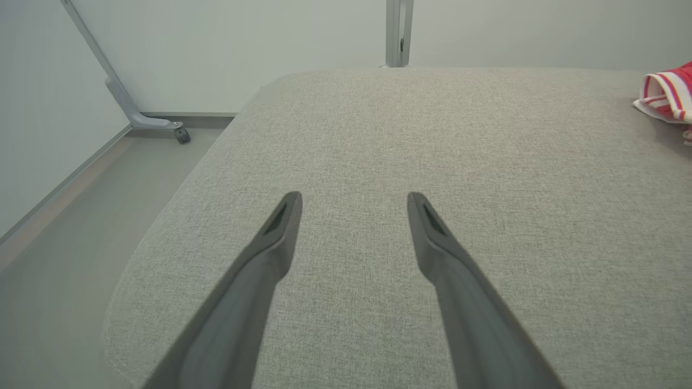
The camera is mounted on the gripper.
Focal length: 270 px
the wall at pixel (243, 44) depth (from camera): 28.9 inches
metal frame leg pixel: (130, 108)
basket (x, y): Not in view
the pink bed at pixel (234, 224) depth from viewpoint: Not in the image
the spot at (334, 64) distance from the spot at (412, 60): 8.4 inches
